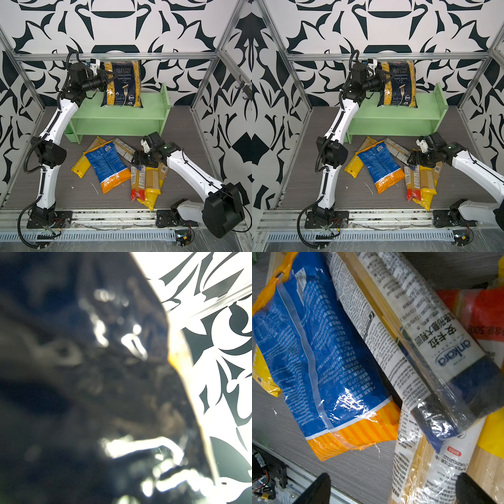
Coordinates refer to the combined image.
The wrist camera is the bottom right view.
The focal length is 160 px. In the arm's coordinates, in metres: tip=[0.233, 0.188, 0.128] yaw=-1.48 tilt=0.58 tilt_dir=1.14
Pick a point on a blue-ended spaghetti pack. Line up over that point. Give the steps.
Blue-ended spaghetti pack: pixel (436, 342)
Spot straight below the gripper: (423, 438)
Error right in the picture ≈ 0.008 m
Error up in the picture ≈ 0.077 m
Picture right, in the arm's axes = (cos(yaw), sin(yaw)) = (cos(-1.48), sin(-1.48)) = (0.091, -0.996)
Picture up, in the arm's axes = (-sin(yaw), cos(yaw)) = (0.996, 0.091)
Move = error right × picture right + error up × picture up = 0.008 × (0.091, -0.996) + 0.077 × (0.996, 0.091) = (0.077, -0.001) m
Goal = tip + move = (0.233, 0.188) + (0.077, -0.001) = (0.310, 0.187) m
Distance to move = √(0.077² + (-0.001)²) = 0.077 m
Lined up before the move (within 0.02 m)? 0.077 ≥ 0.02, so no
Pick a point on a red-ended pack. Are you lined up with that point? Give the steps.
Red-ended pack: pixel (423, 480)
Spot straight below the gripper: (423, 438)
Error right in the picture ≈ -0.002 m
Error up in the picture ≈ -0.048 m
Picture right, in the arm's axes = (cos(yaw), sin(yaw)) = (cos(-1.48), sin(-1.48)) = (0.091, -0.996)
Picture up, in the arm's axes = (-sin(yaw), cos(yaw)) = (0.996, 0.091)
Move = error right × picture right + error up × picture up = -0.002 × (0.091, -0.996) + (-0.048) × (0.996, 0.091) = (-0.048, -0.002) m
Goal = tip + move = (0.233, 0.188) + (-0.048, -0.002) = (0.185, 0.186) m
Distance to move = √((-0.048)² + (-0.002)²) = 0.048 m
Lined up (within 0.02 m)? 0.048 ≥ 0.02, so no
